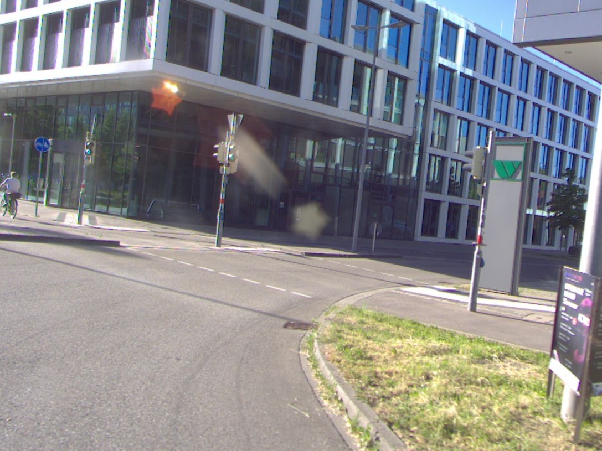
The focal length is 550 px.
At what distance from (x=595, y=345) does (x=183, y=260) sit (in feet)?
36.2

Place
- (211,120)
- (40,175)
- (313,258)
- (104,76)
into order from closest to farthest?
(313,258) < (104,76) < (211,120) < (40,175)

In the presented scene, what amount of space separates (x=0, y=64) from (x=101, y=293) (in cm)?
3221

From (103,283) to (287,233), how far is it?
2541 cm

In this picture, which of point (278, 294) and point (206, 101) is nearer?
point (278, 294)

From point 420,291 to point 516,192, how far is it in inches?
147

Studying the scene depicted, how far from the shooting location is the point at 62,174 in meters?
32.1

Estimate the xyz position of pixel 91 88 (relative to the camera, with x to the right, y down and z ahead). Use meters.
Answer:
(-10.78, -6.91, 30.27)

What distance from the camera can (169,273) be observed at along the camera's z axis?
11.3 m

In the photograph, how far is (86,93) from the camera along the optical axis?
32.2m

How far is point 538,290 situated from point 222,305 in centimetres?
1135

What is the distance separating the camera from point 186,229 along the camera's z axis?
27843 millimetres

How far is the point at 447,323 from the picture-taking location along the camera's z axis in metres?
9.13

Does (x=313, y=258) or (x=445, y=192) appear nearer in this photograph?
(x=313, y=258)

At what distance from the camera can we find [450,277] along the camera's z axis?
17889 mm

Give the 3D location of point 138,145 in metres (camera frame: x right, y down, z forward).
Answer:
(-8.22, -3.94, 29.49)

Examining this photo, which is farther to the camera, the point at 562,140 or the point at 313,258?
the point at 562,140

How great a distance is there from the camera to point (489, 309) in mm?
11189

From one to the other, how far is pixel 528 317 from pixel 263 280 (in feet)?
18.5

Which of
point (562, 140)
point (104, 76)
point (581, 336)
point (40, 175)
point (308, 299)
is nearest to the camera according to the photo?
point (581, 336)

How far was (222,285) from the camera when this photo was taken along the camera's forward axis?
10.6 m

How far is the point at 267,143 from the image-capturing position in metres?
33.8

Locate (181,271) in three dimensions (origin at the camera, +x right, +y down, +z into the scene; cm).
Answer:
(-243, 92, 1175)
